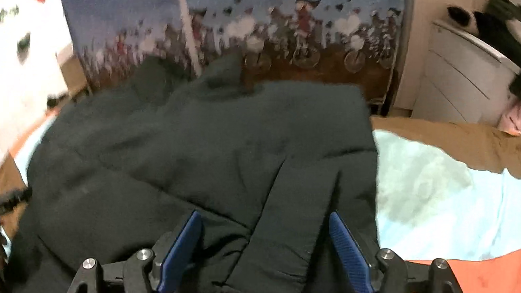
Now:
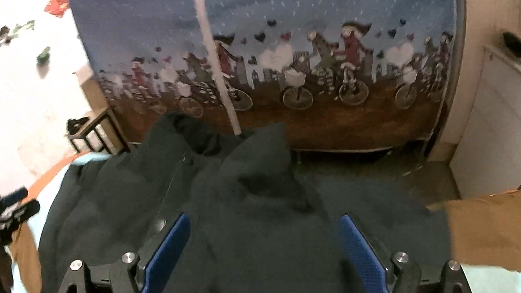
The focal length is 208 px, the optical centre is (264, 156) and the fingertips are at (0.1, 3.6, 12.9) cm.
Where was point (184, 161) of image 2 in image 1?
[165, 82]
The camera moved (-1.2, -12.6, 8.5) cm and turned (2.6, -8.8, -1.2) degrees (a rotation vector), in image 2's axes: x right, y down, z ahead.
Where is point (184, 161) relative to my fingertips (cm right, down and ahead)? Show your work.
In image 1: (165, 82)
Lens distortion: too large to triangulate
Estimated depth ≈ 26.6 cm
Right of the camera ≈ -10.8 cm
Down from the camera ≈ 0.6 cm
Offset = (right, down, depth) - fingertips = (-10.8, 0.6, 26.6) - (0.1, 3.6, 12.9) = (-10.9, -3.0, 13.7) cm
Between the fingers? no
